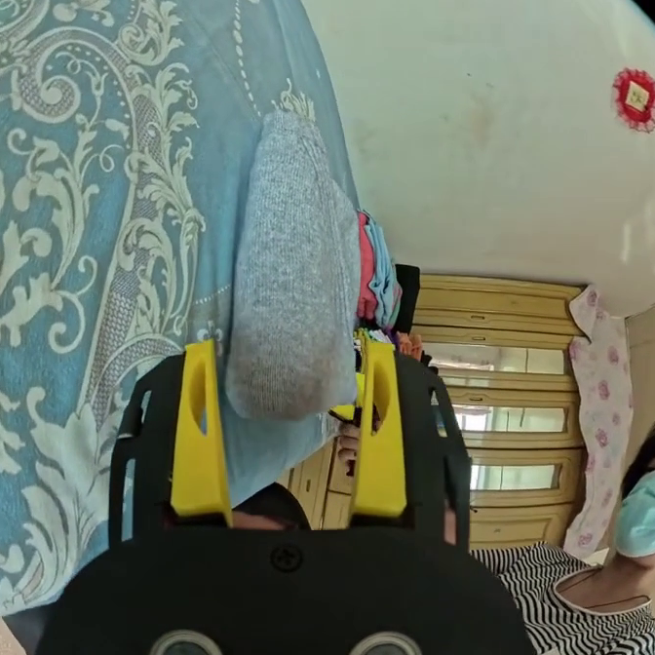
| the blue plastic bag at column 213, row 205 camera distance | Not in this picture |
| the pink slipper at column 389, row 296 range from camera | Can't see any pink slipper |
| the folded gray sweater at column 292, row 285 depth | 0.2 m |
